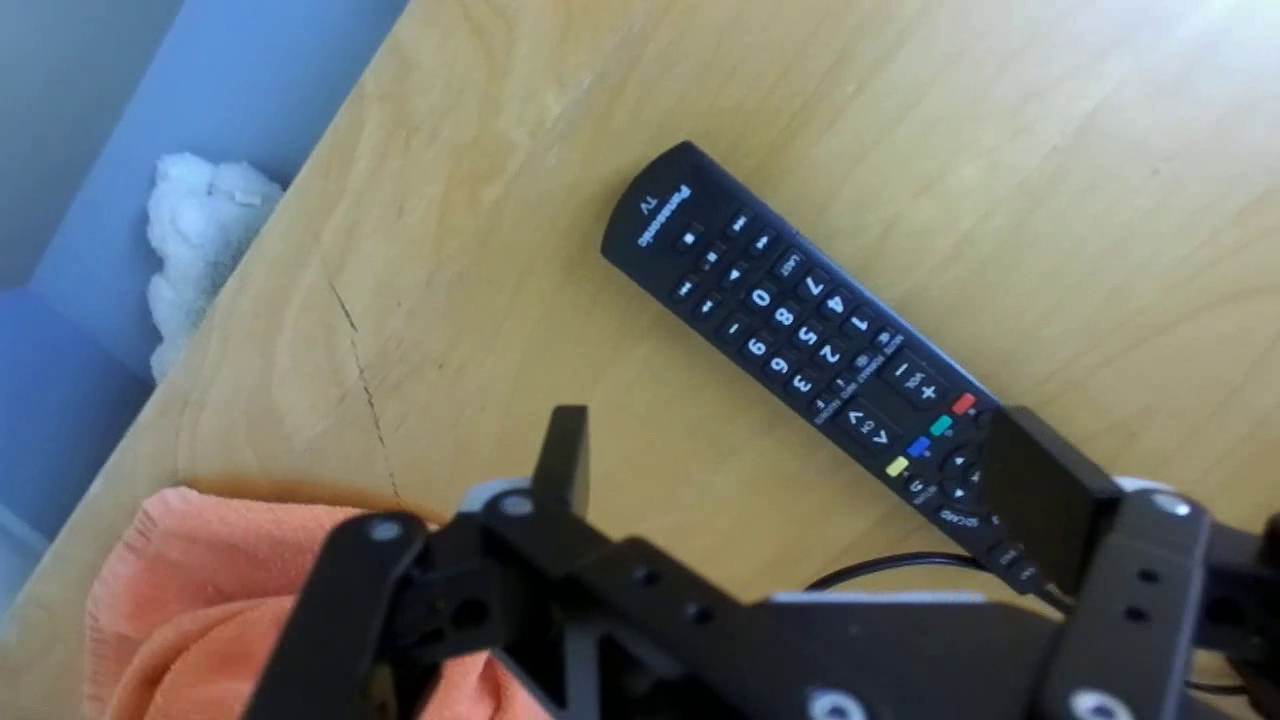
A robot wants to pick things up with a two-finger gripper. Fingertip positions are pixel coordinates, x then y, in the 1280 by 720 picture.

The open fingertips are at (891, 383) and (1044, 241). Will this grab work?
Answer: No

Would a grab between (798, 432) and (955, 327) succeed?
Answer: Yes

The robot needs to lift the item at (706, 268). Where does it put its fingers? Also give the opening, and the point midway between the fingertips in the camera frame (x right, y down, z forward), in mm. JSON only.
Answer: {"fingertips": [[790, 430], [922, 291]], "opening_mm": 73, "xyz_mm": [80, 0, 284]}

